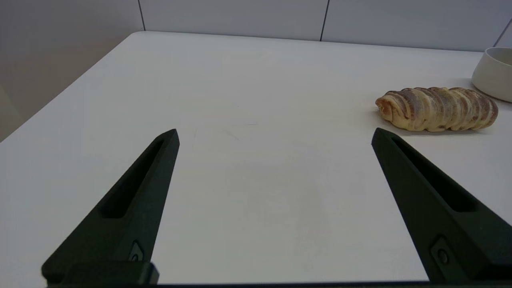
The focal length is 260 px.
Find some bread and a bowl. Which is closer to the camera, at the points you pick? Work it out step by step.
Bread: pixel (436, 109), depth ≈ 31.8 cm
Bowl: pixel (491, 79), depth ≈ 41.7 cm
Compare the depths: 31.8 < 41.7
Closer to the camera: bread
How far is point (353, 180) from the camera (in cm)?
26.9
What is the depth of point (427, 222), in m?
0.084
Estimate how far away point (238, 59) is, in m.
0.494
